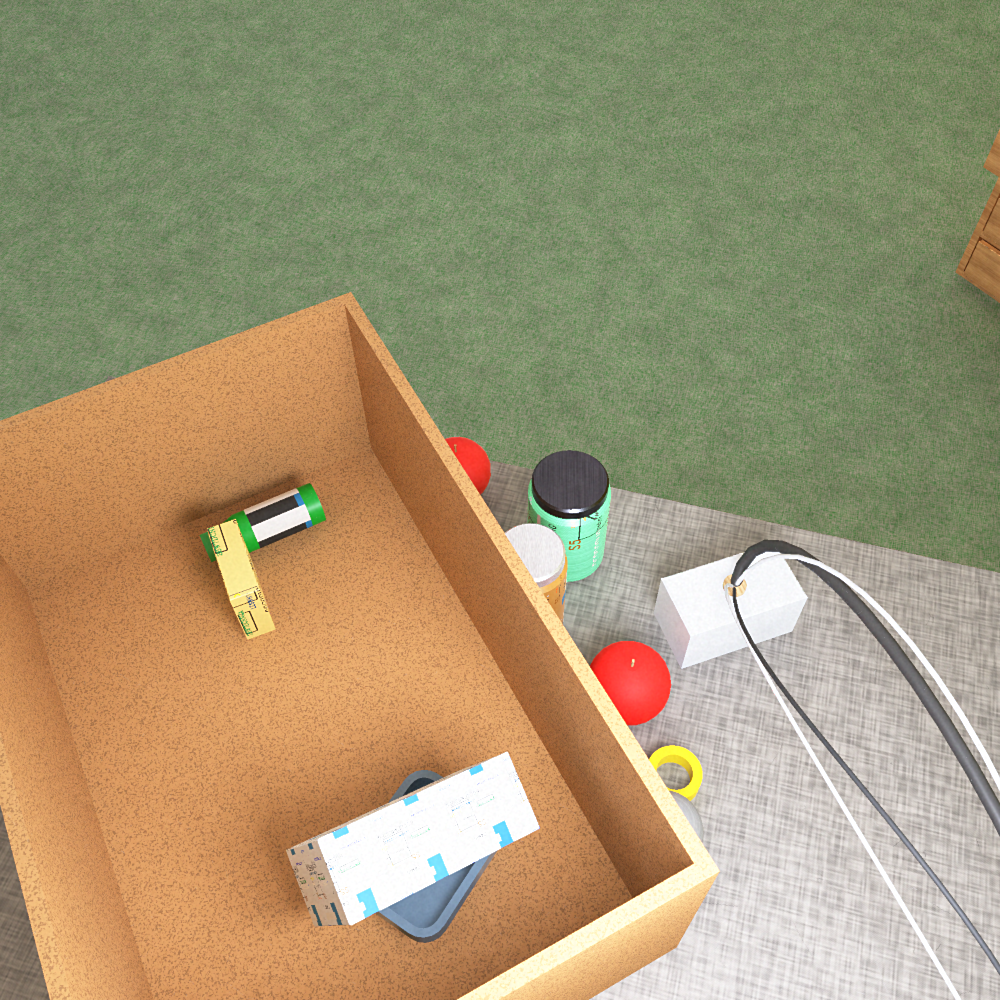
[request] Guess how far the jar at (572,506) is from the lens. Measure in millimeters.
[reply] It's 949mm away.
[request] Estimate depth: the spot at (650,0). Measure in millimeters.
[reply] About 2907mm.
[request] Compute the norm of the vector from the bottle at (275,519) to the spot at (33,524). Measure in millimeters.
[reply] roughly 224mm
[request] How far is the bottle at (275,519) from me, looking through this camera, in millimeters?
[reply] About 1047mm from the camera.
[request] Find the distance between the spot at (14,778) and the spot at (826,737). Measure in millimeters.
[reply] About 673mm apart.
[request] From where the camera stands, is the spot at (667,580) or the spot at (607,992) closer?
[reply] Closer: the spot at (607,992)
